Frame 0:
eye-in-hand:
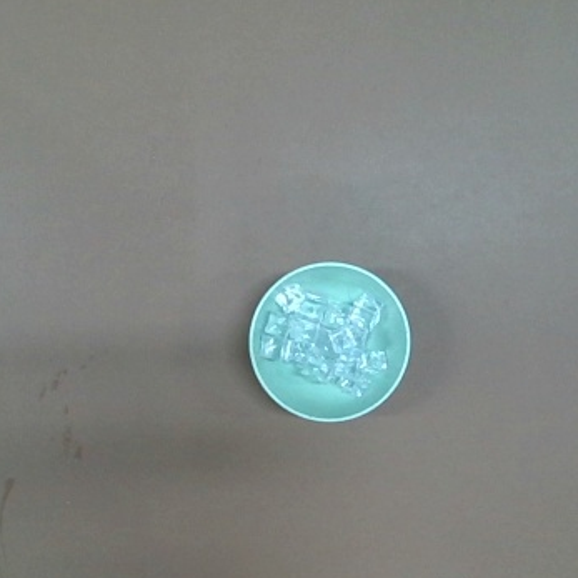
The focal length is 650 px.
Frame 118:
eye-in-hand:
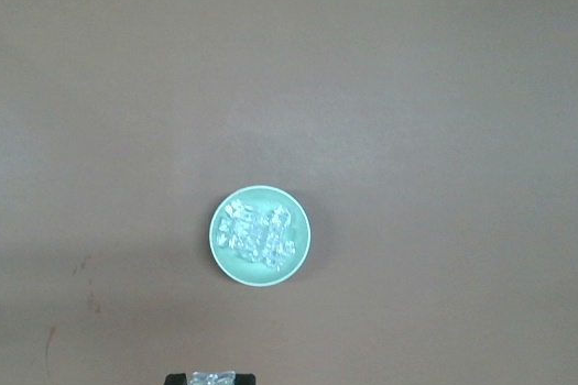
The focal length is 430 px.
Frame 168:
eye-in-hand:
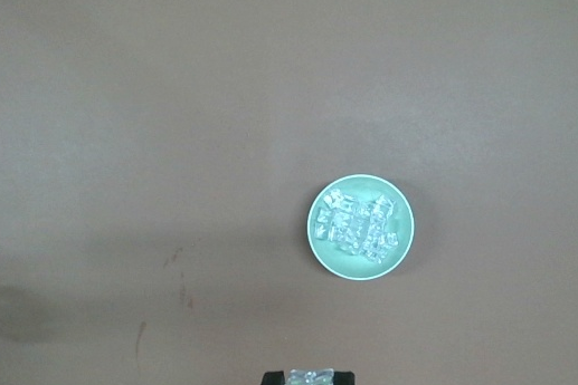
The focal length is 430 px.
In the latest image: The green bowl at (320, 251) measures 0.14 metres across.
